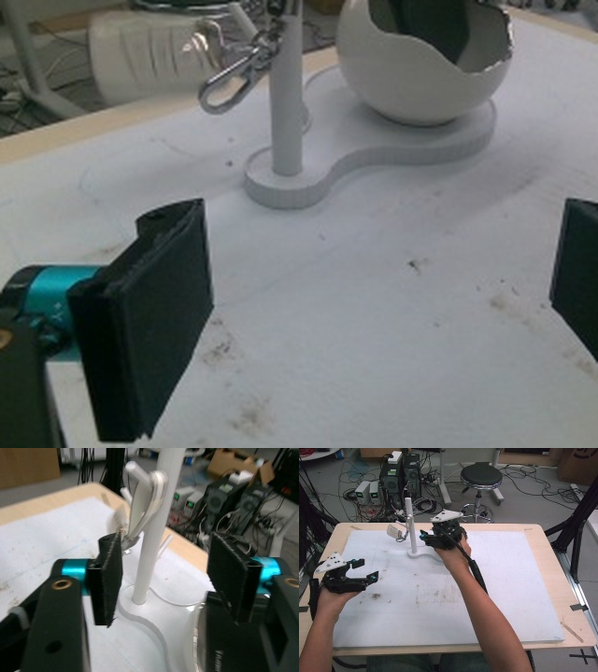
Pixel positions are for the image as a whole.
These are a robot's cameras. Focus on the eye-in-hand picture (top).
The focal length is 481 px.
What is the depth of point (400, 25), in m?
0.320
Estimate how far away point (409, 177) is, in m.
0.354
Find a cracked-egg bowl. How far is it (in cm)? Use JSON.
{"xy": [424, 58], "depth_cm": 31.8}
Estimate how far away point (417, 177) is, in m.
0.355
